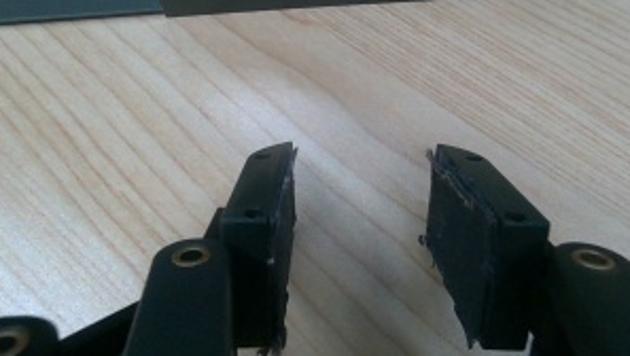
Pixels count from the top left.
Input: Compute the depth of the spot at pixel (x=251, y=98) in camera coordinates. Measure in cm. Round it. Digits only.
Output: 13
Input: Compute the depth of the spot at pixel (x=217, y=96) in camera coordinates. Measure in cm. Round it. Digits only.
Output: 13
Input: Compute the depth of the spot at pixel (x=525, y=306) in camera coordinates. Measure in cm. Round it. Digits only.
Output: 7
Input: Compute the depth of the spot at pixel (x=172, y=280) in camera coordinates. Measure in cm. Round it. Digits only.
Output: 6
Input: Compute the depth of the spot at pixel (x=81, y=54) in camera coordinates. Measure in cm. Round it. Digits only.
Output: 14
Input: Compute the depth of the spot at pixel (x=20, y=5) in camera coordinates. Measure in cm. Round it. Digits only.
Output: 14
